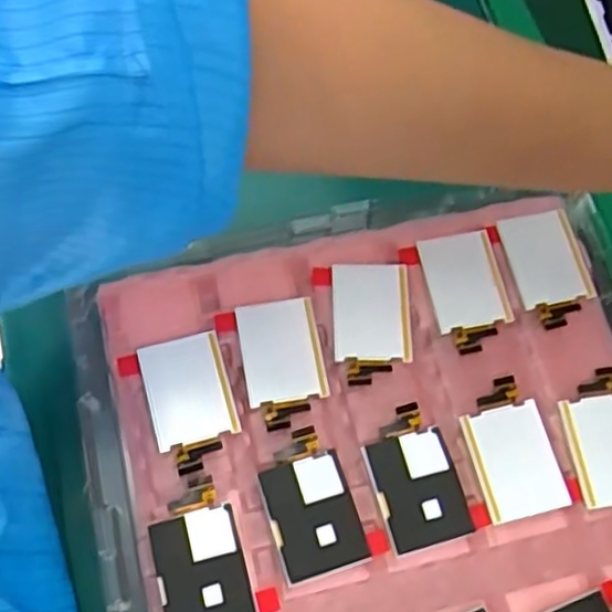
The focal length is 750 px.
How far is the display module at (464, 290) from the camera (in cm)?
34.2
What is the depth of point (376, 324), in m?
0.333
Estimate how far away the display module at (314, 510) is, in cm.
30.7
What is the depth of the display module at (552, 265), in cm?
34.6
